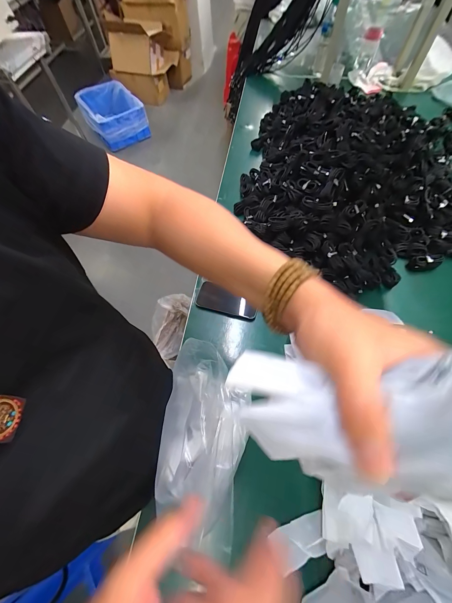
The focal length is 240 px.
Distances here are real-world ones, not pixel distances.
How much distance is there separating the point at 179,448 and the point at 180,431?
0.024m

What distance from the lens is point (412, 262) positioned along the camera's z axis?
0.616 meters

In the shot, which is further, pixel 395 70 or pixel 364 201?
pixel 395 70

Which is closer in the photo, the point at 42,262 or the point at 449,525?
the point at 42,262

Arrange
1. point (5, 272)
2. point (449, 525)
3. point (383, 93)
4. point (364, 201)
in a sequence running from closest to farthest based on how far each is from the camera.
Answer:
point (5, 272)
point (449, 525)
point (364, 201)
point (383, 93)

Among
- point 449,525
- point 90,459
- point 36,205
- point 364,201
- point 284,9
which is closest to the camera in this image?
point 36,205

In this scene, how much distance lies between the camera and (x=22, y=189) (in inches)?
7.44

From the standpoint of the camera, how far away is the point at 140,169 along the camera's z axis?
0.867ft

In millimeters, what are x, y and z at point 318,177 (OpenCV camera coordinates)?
(229, -309, 601)

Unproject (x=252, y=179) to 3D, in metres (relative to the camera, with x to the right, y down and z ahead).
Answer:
(0.087, -0.398, 0.789)

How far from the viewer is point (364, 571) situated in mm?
308

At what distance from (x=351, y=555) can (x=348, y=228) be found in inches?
24.28

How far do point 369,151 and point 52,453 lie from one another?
788mm

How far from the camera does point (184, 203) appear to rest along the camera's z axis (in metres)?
0.267

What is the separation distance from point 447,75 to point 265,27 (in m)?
1.490

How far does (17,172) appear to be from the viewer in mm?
184

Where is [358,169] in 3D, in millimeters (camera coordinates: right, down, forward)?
(317, -318, 582)

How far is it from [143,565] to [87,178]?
291 mm

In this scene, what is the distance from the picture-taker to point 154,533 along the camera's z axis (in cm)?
15.8

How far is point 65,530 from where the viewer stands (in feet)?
0.744

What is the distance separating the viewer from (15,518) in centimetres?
20.5

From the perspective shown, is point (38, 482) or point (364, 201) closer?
point (38, 482)

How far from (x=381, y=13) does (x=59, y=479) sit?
2.003 meters
